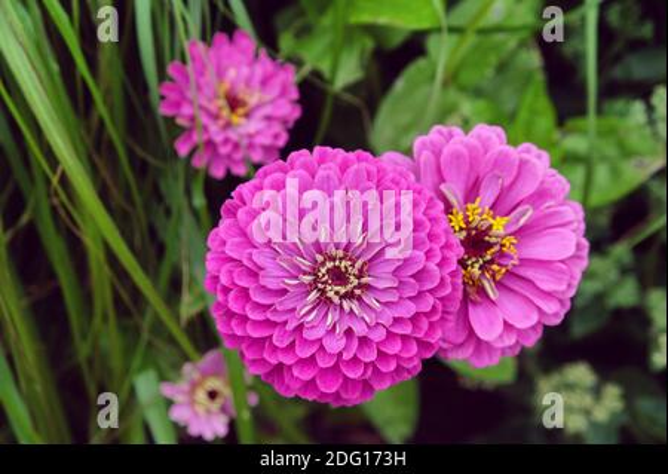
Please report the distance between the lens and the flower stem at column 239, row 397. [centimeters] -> 42.2 cm
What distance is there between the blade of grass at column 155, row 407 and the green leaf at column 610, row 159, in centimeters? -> 18.7 cm
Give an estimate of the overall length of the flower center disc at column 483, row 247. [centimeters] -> 3.0 cm
